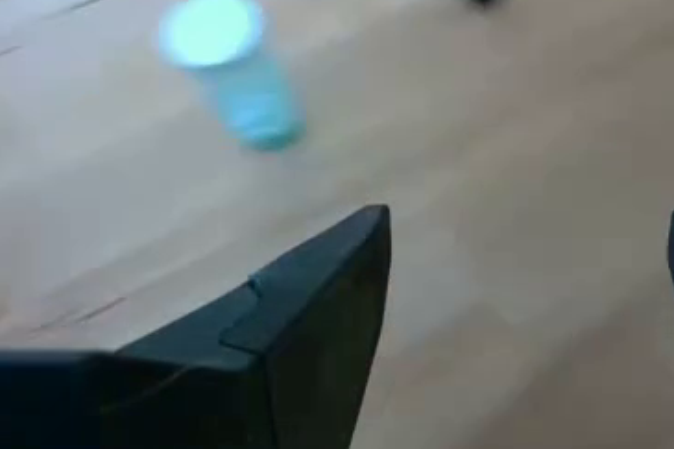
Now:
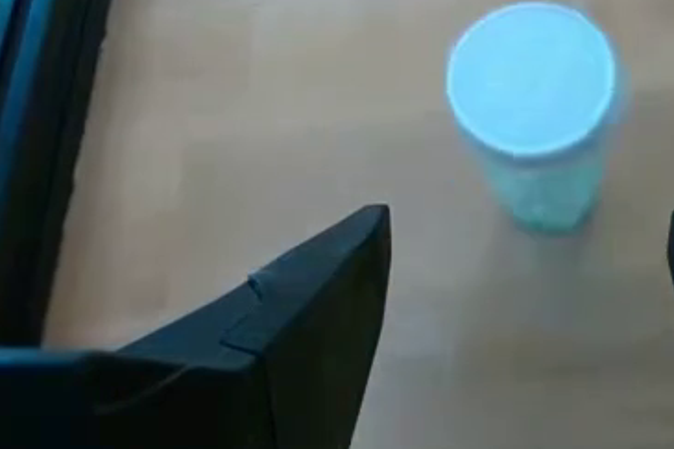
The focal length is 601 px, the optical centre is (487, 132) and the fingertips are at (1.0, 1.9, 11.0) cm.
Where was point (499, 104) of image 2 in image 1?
[197, 44]
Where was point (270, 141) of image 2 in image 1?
[48, 171]
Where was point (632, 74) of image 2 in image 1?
[301, 40]
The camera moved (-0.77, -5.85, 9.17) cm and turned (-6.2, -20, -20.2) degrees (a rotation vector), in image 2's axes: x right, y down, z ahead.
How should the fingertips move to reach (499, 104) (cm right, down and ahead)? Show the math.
In image 1: (197, 44)
Lens distortion: small
Corrected for the turn = (197, 44) rotated by (6.2, 20, 20.2) degrees = (473, -67)
Disparity in y = -67 - 104 = -171 px
Pixels from centre = -67 - 132 = -199 px
Depth = (focal length * move down - pixels from centre * move ahead) / disparity = (601 * (-5.85) - (-199) * 9.17) / (-171) = (-3515.85 - (-1824.83)) / (-171) = -1691.02 / (-171) = 9.9 cm
Right of the camera = (x - centre x) * depth / focal length = (499 - 487) * 9.9 / 601 = 0.2 cm
Down from the camera = (y - centre y) * depth / focal length = (104 - 132) * 9.9 / 601 = -0.5 cm
From the fingertips = (right, down, depth) - fingertips = (0.2, -0.5, 9.9) - (1.0, 1.9, 11.0) = (-0.8, -2.4, -1.1) cm
Between the fingers? no
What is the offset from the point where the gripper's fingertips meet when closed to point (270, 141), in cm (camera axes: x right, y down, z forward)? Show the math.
In image 1: (48, 171)
Lens distortion: small
Corrected for the turn = (48, 171) rotated by (6.2, 20, 20.2) degrees = (328, 8)
Disparity in y = 8 - 141 = -133 px
Pixels from centre = 8 - 132 = -124 px
Depth = (focal length * move down - pixels from centre * move ahead) / disparity = (601 * (-5.85) - (-124) * 9.17) / (-133) = (-3515.85 - (-1137.08)) / (-133) = -2378.77 / (-133) = 17.9 cm
Right of the camera = (x - centre x) * depth / focal length = (270 - 487) * 17.9 / 601 = -6.5 cm
Down from the camera = (y - centre y) * depth / focal length = (141 - 132) * 17.9 / 601 = 0.3 cm
From the fingertips = (right, down, depth) - fingertips = (-6.5, 0.3, 17.9) - (1.0, 1.9, 11.0) = (-7.5, -1.6, 6.9) cm
Between the fingers? no
